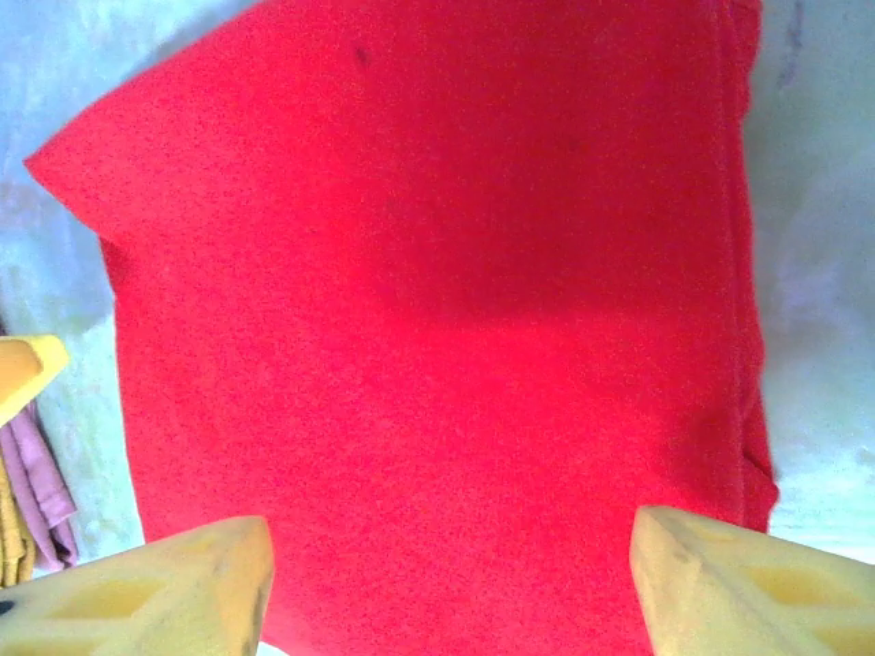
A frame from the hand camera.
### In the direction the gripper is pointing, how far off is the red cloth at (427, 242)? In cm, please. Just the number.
6.8

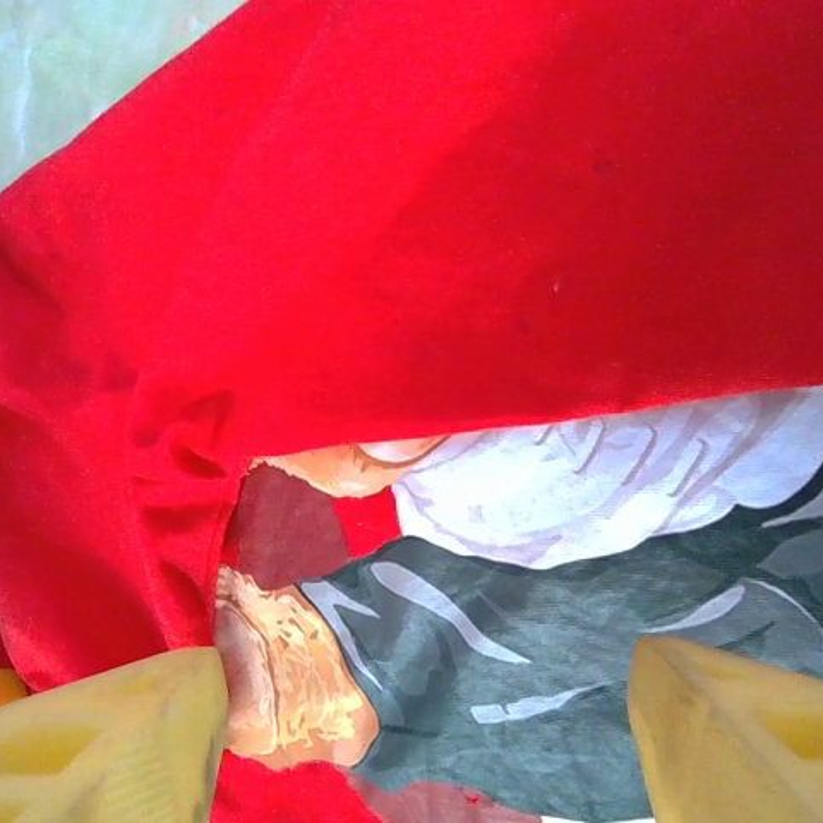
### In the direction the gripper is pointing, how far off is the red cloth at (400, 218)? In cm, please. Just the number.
8.8

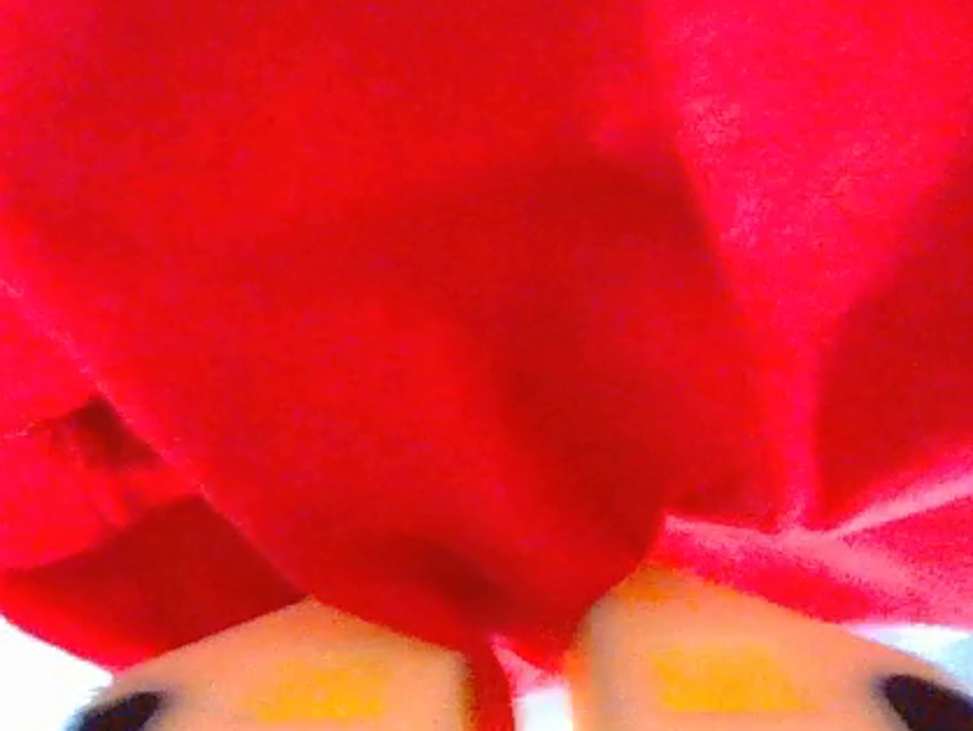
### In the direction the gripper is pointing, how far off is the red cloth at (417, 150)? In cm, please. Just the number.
1.5

